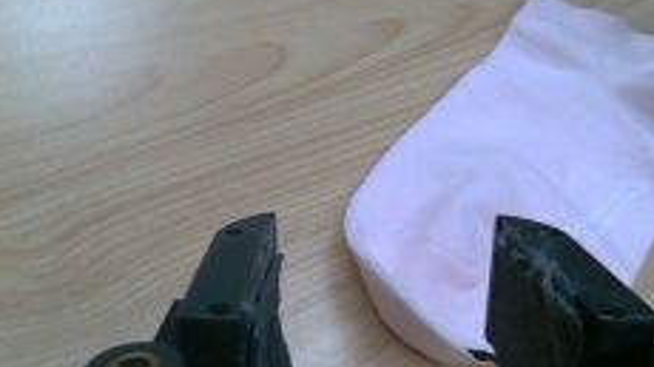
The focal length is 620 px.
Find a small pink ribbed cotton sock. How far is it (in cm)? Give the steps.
Position in the image: (570, 140)
Opposite edges: (454, 88), (642, 262)
Apparent size = sqrt((642 - 454)^2 + (262 - 88)^2) = 256 px
Actual size: about 8.1 cm
Distance = focal length * actual size / apparent size = 620 * 8.1 / 256 = 19.6 cm
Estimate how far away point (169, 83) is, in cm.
18.0
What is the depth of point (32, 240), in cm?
14.5
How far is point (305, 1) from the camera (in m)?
0.216
